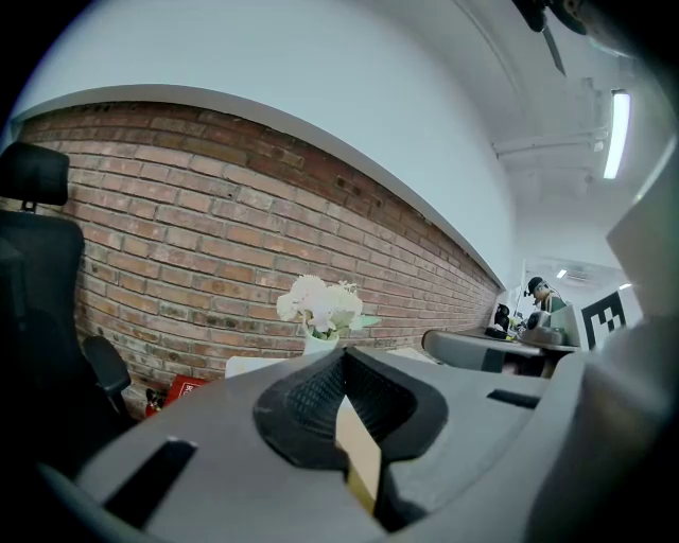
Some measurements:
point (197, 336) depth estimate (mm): 420
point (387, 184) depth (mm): 585
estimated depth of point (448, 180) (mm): 677
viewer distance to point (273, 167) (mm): 459
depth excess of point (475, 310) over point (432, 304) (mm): 549
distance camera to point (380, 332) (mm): 799
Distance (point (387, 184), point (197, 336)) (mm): 906
